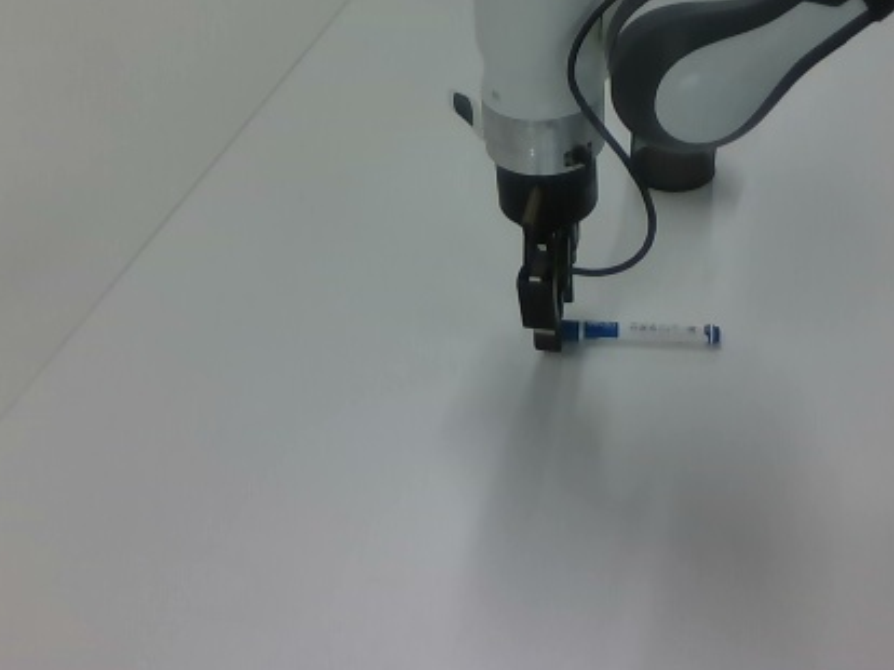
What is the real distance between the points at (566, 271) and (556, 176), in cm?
8.8
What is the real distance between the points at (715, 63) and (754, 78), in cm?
2.7
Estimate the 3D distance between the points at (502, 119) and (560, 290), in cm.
16.2
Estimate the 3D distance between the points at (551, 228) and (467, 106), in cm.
10.9
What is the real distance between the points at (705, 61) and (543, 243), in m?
0.233
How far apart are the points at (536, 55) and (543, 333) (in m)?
0.254
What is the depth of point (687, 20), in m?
0.783
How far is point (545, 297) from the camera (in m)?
0.966
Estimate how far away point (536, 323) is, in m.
0.997
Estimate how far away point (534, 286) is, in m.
0.961
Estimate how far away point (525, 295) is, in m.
0.970
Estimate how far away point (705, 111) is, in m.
0.791
